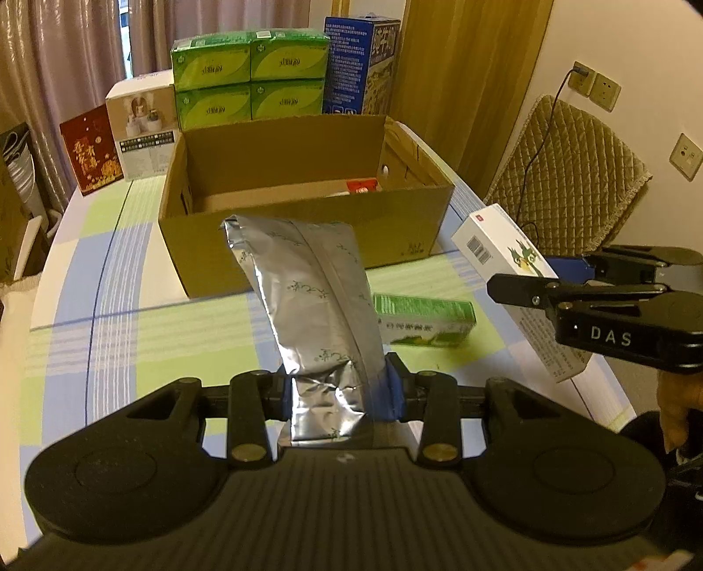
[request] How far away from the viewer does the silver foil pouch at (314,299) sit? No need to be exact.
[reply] About 13 centimetres.
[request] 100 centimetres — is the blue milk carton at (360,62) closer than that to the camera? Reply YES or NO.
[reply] YES
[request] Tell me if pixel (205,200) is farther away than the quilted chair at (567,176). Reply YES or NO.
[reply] NO
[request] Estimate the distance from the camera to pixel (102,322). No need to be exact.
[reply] I'd say 34 centimetres.
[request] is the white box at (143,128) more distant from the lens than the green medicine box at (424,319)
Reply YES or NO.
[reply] YES
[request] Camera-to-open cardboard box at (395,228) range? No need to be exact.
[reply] Somewhere near 40 centimetres.
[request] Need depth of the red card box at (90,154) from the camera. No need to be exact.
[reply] Depth: 43 centimetres.
